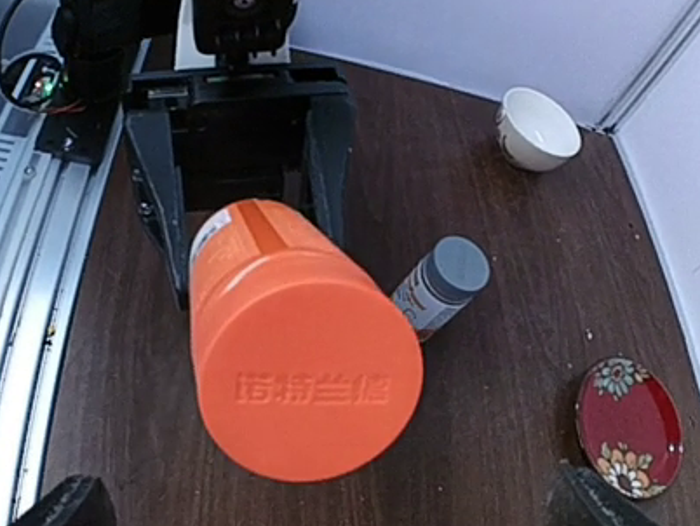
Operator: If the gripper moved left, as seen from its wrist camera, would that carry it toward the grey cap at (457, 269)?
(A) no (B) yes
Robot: A
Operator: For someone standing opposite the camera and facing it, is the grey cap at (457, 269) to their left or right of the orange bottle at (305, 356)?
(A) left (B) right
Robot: A
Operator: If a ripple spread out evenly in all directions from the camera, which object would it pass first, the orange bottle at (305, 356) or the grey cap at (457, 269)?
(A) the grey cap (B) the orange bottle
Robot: B
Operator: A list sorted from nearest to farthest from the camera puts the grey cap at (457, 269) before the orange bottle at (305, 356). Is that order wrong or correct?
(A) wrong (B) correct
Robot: A
